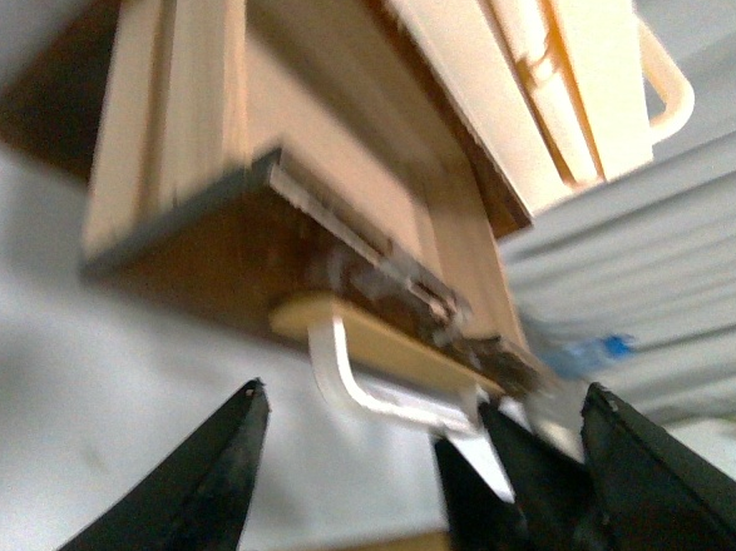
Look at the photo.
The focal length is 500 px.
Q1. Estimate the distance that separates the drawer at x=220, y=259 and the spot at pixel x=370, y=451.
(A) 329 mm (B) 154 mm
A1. A

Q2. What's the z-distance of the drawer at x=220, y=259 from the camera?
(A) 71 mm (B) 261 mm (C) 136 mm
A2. C

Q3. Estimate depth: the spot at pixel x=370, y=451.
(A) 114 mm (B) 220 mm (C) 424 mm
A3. C

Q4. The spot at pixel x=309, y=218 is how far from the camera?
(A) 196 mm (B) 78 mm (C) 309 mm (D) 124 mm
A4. D

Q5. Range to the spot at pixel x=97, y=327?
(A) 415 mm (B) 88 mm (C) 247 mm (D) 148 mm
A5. C

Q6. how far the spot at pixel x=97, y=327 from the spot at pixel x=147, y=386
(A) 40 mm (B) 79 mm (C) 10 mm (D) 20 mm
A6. A

